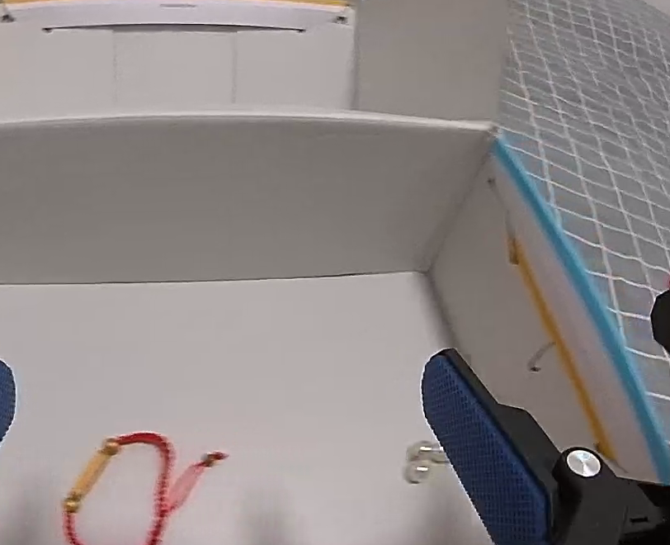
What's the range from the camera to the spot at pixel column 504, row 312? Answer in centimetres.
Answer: 26.9 cm
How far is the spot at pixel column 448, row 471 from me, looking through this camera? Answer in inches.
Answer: 10.3 in
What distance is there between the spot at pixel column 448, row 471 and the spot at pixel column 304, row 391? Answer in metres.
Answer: 0.093 m
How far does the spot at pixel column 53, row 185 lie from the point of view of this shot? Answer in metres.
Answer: 0.217 m
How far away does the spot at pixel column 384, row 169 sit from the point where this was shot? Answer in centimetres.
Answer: 26.7 cm
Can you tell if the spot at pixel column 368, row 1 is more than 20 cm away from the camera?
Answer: yes
